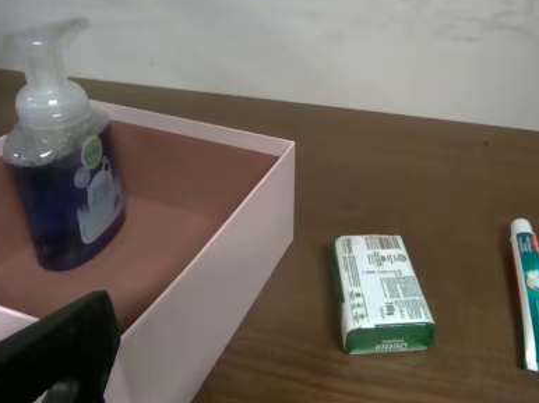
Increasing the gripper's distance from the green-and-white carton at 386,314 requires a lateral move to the left.
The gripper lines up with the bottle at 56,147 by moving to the left.
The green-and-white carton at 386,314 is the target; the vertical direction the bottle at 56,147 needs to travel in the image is down.
